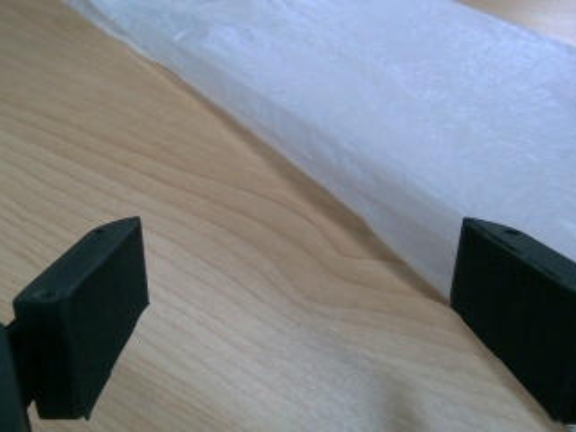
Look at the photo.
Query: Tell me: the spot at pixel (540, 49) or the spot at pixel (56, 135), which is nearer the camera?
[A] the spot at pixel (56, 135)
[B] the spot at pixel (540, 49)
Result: A
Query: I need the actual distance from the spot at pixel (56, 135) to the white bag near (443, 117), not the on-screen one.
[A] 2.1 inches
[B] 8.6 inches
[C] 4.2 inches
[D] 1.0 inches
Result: B
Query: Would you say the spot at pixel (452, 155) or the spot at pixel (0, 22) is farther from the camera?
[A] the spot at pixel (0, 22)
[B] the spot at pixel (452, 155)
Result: A
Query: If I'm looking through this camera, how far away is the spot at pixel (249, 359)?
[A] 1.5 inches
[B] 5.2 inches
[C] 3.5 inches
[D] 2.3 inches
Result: B
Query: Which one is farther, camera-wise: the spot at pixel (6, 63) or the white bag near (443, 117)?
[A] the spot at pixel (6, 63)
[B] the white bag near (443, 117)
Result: A
